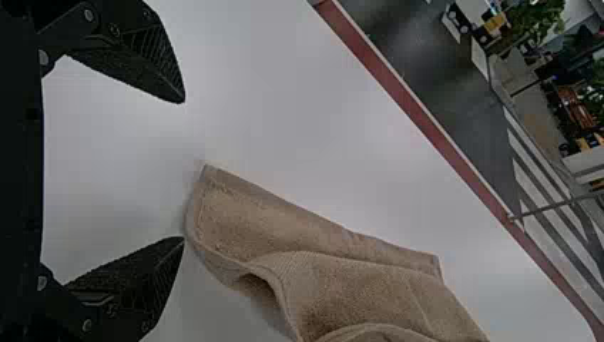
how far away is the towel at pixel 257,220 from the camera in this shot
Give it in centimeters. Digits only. 26.4
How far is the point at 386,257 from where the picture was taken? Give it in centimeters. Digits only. 34.5
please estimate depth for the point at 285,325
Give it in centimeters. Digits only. 23.8
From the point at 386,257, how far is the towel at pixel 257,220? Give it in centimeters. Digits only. 16.5
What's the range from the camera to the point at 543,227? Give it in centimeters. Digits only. 374.8
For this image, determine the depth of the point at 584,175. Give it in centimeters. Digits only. 605.3
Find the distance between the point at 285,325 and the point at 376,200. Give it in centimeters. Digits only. 20.0
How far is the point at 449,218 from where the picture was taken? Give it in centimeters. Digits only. 48.7
